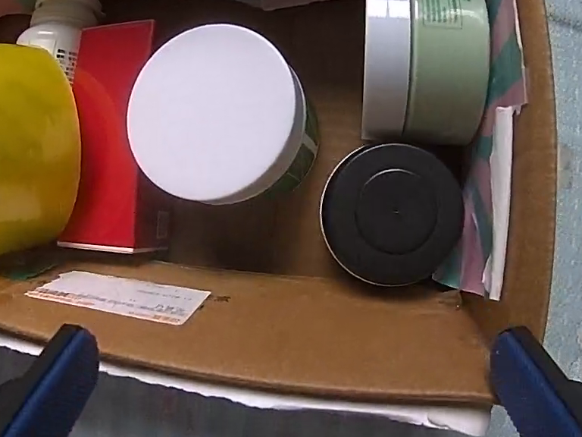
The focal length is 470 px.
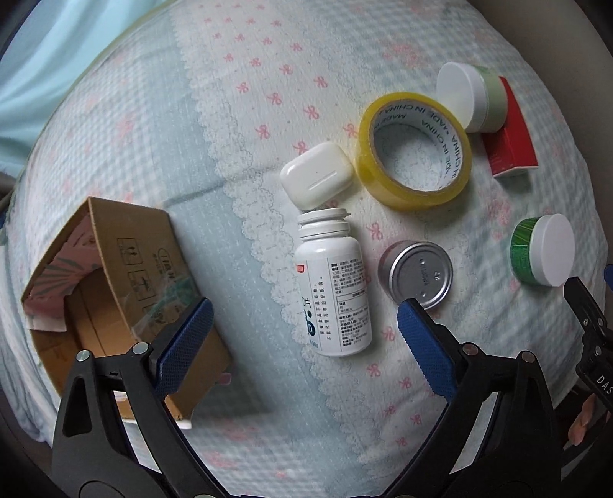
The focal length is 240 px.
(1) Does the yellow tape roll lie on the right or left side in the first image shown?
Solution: left
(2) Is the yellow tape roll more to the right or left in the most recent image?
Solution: right
